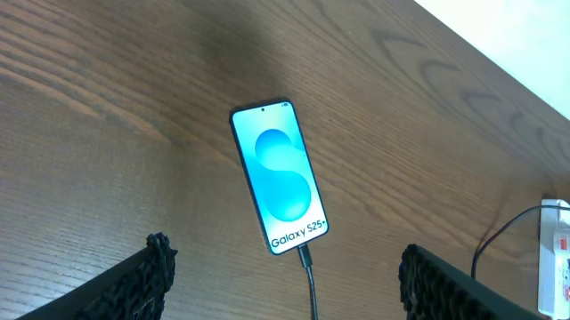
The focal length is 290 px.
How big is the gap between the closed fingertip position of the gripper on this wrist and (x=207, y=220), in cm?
20.4

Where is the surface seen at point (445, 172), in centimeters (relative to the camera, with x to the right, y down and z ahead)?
(24.2, 1.9, 43.9)

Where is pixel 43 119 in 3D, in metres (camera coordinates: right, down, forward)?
(-0.201, -0.034, 0.236)

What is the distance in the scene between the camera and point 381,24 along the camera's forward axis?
41.7 cm

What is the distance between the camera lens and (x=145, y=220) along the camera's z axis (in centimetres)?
26.0

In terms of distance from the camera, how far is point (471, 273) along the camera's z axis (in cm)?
43.7

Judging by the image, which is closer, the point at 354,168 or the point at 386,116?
the point at 354,168

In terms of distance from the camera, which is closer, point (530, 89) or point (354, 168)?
point (354, 168)

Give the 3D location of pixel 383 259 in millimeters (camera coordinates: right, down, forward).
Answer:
(123, 126, 369)

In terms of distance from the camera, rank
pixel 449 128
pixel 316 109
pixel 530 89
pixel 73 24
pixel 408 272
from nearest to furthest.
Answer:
pixel 408 272
pixel 73 24
pixel 316 109
pixel 449 128
pixel 530 89

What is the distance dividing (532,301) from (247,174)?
1.813ft

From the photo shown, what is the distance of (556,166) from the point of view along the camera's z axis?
1.921 ft

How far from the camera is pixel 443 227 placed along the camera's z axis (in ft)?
1.384

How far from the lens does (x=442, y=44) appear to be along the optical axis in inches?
18.61

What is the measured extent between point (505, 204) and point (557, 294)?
0.171m

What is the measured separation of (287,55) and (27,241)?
30.1 cm

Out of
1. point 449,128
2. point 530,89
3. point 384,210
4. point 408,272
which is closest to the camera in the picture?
point 408,272

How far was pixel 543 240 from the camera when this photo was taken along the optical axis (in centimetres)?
52.0

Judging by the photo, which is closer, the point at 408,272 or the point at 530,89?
the point at 408,272

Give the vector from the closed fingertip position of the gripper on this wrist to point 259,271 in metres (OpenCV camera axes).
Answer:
(-0.028, 0.082, 0.204)

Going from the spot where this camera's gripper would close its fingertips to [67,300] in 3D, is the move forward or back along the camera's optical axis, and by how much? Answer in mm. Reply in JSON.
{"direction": "back", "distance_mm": 34}

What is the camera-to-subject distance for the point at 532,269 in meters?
0.506

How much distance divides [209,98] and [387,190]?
25.3cm

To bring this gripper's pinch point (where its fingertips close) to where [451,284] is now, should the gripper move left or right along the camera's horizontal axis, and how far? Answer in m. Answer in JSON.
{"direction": "right", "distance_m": 0.041}

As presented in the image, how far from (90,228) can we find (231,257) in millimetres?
126

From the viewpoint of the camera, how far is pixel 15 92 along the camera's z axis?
231 millimetres

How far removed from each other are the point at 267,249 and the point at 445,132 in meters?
0.335
